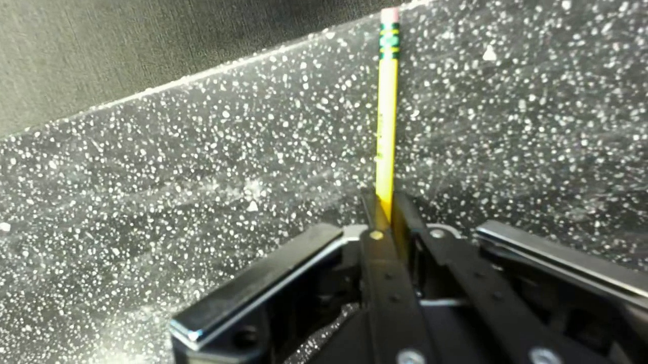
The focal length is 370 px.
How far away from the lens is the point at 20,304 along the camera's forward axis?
21.5 centimetres

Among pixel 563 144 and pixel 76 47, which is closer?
pixel 563 144

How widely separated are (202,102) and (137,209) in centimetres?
6.7

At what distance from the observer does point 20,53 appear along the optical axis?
107.7 centimetres

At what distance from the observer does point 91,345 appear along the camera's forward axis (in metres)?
0.22

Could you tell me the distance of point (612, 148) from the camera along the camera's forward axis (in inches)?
6.42

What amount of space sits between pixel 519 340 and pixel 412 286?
0.03 m

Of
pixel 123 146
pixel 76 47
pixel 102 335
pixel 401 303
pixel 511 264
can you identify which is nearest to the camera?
pixel 401 303

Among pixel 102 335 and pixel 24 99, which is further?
pixel 24 99

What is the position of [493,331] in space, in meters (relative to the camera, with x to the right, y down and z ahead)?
(0.038, 0.033, 0.083)

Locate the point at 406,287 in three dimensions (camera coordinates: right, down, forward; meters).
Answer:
(0.021, 0.027, 0.096)

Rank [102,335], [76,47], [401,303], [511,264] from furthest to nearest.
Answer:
1. [76,47]
2. [102,335]
3. [511,264]
4. [401,303]

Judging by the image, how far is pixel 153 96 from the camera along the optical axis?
0.18m

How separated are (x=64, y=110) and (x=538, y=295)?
1343 mm

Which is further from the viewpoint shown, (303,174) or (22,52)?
(22,52)

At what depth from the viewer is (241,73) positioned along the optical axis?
0.17 meters

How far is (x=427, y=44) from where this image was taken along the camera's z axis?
0.535 feet

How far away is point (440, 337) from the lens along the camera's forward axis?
0.251ft

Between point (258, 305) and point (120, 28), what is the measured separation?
1192 millimetres

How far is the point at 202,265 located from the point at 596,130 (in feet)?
0.65

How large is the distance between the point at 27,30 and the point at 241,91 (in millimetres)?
1257

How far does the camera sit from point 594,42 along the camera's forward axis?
154 millimetres

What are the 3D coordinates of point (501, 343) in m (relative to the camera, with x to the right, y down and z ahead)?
(0.038, 0.034, 0.080)
